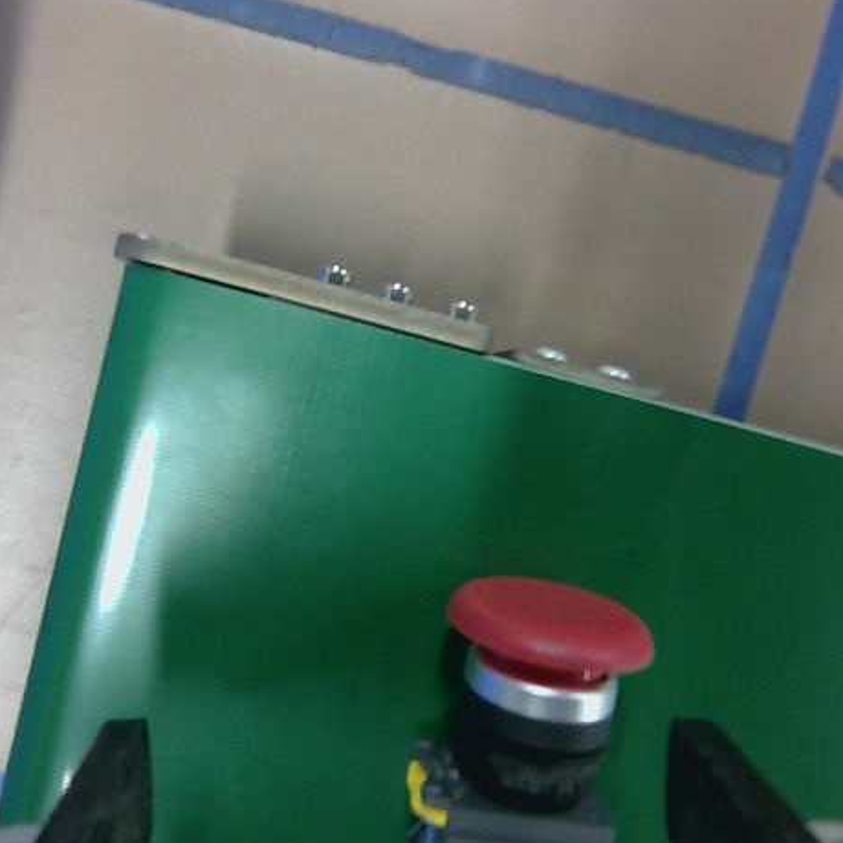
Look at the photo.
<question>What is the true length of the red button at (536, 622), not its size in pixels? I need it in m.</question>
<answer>Somewhere around 0.042 m.</answer>
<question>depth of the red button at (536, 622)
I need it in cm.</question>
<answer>Its depth is about 16.8 cm.</answer>
